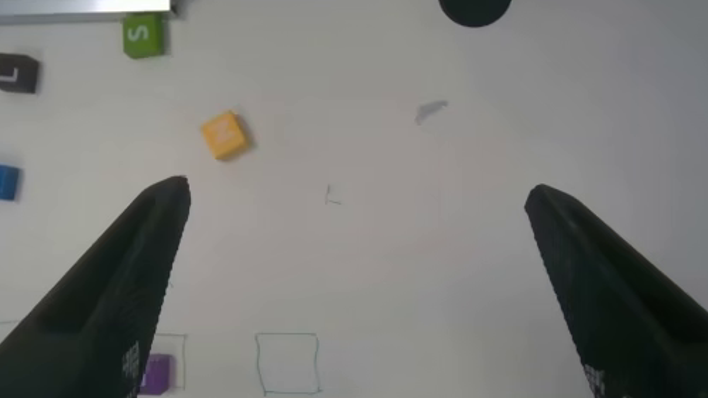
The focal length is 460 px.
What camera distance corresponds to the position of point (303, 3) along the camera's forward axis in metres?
0.388

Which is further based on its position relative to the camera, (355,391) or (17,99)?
(17,99)

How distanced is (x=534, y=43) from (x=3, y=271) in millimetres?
484

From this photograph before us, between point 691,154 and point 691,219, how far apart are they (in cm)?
5.0

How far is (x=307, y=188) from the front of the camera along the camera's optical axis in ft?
1.224

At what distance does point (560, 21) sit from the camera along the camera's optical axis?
382 mm

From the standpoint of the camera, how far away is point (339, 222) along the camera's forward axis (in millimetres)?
370

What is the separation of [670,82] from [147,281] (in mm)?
419

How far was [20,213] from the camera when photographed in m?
0.375

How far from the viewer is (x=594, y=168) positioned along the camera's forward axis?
1.217 ft

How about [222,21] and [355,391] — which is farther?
[222,21]

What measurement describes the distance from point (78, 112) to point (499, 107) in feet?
1.163

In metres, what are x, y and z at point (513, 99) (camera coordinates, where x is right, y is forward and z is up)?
(0.126, 0.377, 0.079)

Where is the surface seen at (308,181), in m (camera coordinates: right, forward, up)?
(-0.037, 0.374, 0.014)

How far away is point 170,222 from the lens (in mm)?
108

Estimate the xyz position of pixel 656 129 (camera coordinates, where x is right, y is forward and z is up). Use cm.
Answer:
(23.4, 37.3, 5.4)

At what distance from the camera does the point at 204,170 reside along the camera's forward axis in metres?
0.376

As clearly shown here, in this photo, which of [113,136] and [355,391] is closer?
[355,391]

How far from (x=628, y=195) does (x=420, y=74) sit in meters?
0.187

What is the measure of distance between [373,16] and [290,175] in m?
0.149

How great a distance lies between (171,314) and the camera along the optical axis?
365mm
